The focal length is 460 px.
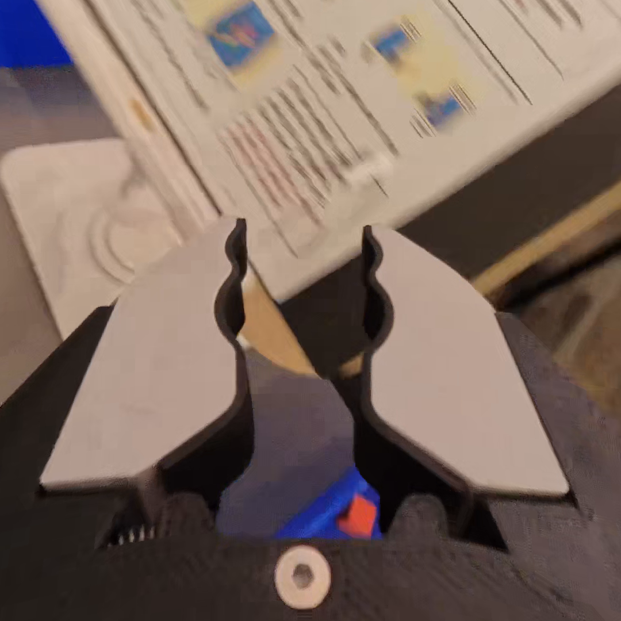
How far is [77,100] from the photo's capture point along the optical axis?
1.360 ft

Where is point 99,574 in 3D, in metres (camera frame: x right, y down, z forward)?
(-0.023, 0.028, 0.054)

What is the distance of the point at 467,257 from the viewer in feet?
0.688

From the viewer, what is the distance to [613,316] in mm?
2341

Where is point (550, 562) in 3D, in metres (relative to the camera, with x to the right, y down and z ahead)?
(0.028, 0.029, 0.060)

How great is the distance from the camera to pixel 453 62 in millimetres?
208

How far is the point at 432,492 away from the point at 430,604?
1.9cm

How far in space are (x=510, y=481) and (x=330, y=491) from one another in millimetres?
267

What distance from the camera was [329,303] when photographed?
0.221 meters

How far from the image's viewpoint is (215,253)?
109 mm

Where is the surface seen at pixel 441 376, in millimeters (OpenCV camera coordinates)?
(22, 10, 82)

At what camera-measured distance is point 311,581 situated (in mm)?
57

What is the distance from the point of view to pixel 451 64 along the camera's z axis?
0.208 metres

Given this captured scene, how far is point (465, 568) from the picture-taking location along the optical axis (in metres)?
0.056
